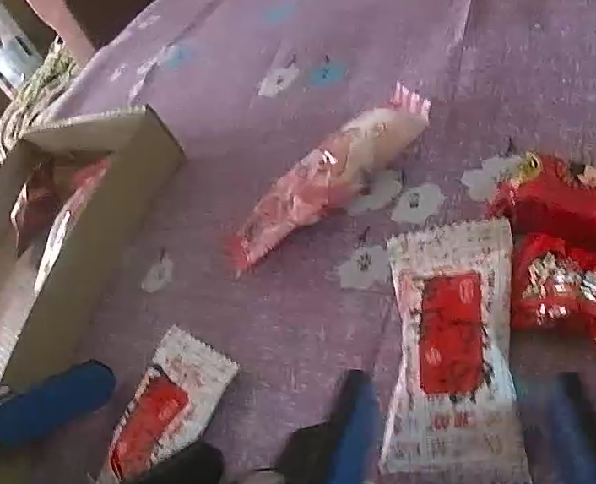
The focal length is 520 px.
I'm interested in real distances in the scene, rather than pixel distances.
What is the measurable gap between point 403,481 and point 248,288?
0.308 feet

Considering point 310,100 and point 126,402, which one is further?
point 310,100

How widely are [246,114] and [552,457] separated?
8.61 inches

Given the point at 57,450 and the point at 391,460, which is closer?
the point at 391,460

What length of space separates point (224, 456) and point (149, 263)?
107 mm

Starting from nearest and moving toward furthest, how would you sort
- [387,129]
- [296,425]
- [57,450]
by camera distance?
[296,425] → [387,129] → [57,450]

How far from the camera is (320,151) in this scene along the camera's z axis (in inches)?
7.56

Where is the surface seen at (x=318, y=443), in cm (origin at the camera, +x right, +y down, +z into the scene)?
(0.2, 3.8, 9.5)

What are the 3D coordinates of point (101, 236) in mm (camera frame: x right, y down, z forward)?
(-95, -3, 237)

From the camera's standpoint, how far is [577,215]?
12.5cm

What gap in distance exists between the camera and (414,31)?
238 mm

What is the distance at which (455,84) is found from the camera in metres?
0.201

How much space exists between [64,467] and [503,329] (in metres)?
0.189

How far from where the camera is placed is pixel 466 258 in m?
0.144

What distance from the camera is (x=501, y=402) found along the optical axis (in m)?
0.115

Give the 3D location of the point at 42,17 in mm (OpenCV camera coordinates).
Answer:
(-769, -604, 1248)

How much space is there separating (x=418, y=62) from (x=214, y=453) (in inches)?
7.07

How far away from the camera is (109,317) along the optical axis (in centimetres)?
23.2

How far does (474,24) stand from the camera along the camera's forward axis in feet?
0.716

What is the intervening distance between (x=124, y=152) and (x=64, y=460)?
141 mm

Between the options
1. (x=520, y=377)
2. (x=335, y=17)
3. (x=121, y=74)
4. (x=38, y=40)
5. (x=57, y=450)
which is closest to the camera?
(x=520, y=377)

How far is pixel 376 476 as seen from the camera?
0.425ft

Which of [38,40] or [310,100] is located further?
[38,40]
